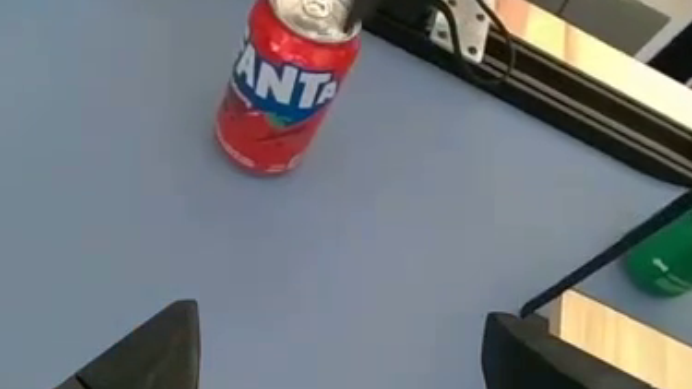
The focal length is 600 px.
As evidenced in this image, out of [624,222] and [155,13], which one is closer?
[155,13]

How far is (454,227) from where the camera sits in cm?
45.5

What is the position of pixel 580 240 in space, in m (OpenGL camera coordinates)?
(0.188, -0.038, -0.499)

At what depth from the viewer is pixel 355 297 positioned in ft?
1.276

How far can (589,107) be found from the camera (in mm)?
589

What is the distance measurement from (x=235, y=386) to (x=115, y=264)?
0.099 meters

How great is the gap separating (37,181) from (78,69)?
0.323 ft

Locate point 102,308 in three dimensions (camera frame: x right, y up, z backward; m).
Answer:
(-0.135, -0.064, -0.320)

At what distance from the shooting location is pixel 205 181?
395 mm

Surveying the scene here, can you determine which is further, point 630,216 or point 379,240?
point 630,216

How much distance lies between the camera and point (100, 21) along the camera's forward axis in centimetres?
43.9

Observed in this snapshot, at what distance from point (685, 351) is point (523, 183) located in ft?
0.565

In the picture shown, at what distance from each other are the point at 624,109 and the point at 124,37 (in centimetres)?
45.9

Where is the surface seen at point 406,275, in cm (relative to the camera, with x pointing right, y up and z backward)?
(4.1, -5.6, -41.5)

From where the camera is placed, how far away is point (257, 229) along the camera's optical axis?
389 millimetres

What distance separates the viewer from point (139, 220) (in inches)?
14.19

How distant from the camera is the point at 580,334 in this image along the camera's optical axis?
0.383 m

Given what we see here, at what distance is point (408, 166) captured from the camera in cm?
47.4

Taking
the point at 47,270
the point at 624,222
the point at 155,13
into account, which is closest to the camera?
the point at 47,270

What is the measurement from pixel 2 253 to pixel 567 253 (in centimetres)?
40.1

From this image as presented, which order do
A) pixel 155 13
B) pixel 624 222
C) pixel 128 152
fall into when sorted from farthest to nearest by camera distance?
pixel 624 222, pixel 155 13, pixel 128 152

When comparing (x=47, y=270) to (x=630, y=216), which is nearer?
(x=47, y=270)

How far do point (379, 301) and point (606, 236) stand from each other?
23.0cm
